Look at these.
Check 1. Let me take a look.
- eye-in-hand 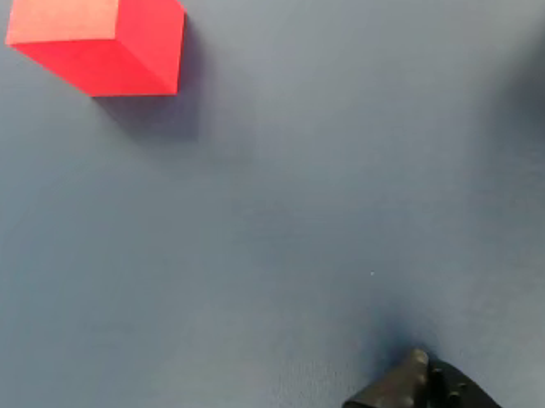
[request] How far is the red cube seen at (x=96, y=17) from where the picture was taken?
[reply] around 6.0 in
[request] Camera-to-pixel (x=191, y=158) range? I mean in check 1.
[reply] around 6.9 in
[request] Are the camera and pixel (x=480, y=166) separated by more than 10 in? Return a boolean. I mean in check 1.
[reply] false
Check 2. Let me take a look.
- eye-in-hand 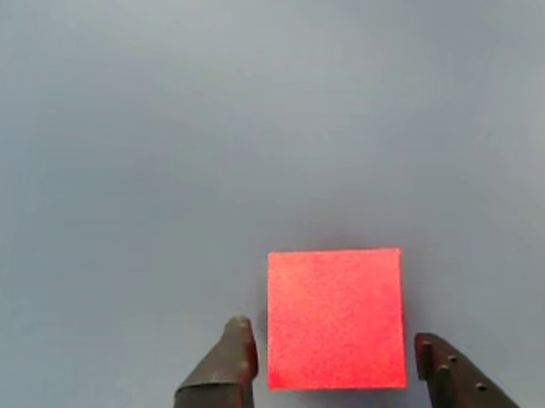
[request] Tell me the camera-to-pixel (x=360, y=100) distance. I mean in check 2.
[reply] around 6.4 in
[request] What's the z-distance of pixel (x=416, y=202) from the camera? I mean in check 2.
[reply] around 6.0 in
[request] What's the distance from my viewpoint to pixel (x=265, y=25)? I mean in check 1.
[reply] around 7.0 in
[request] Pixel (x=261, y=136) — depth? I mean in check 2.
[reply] around 6.7 in
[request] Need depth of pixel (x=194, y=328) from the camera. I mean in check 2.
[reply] around 6.5 in
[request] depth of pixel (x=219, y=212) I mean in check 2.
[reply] around 6.7 in
